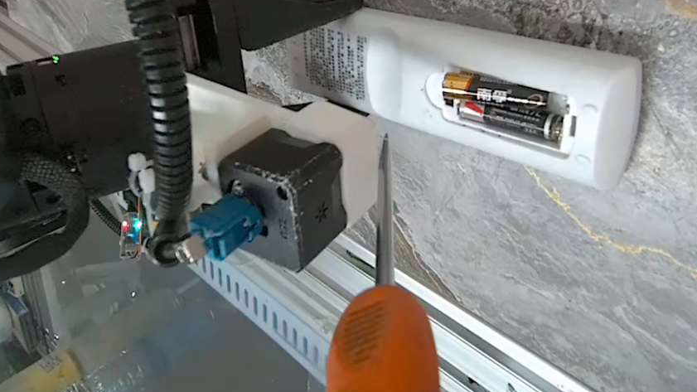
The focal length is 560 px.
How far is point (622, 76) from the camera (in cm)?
20.4
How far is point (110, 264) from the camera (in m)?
0.608
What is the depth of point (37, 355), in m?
0.897
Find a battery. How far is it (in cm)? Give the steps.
Pixel: (463, 84)
Opposite edges: (442, 87), (544, 91)
Size in pixels = √((544 - 442)² + (91 - 87)²) = 102 px
Real size ≈ 4.2 cm
Depth = focal length × real size / size in pixels = 560 × 4.2 / 102 = 23.1 cm
